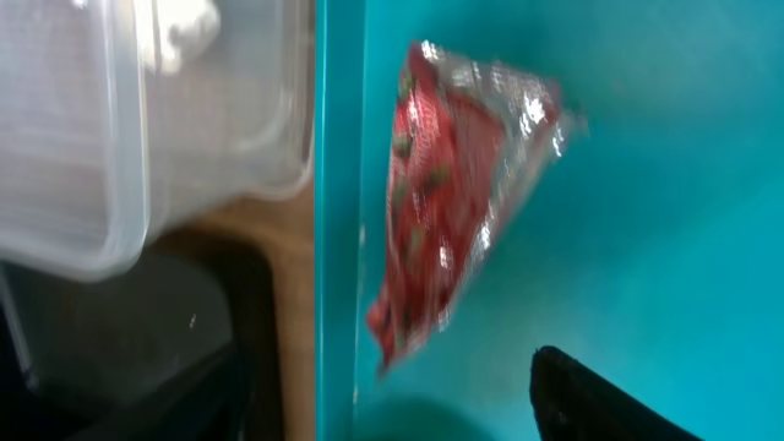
What distance along the pointing axis separates the jaws from the teal tray at (663, 146)?
Answer:
Around 69 millimetres to go.
In this camera frame, is the red wrapper at (459, 184) above or below where the gripper is pointing, i.e. should it move up or down?
Answer:
Shift up, then it points at the red wrapper at (459, 184).
how far in front of the tool tip is the red wrapper at (459, 184), along the approach
Answer:
Approximately 70 millimetres.
Relative to the gripper, is the teal tray at (663, 146) on the left? Yes or no?
Answer:
No.
how much to nudge the hand left or right for the red wrapper at (459, 184)
Answer:
Best guess: 26 millimetres right.
Vertically, in the tool's frame, how far is it from the tool tip's line to the teal tray at (663, 146)?
Answer:
Just 34 millimetres up.
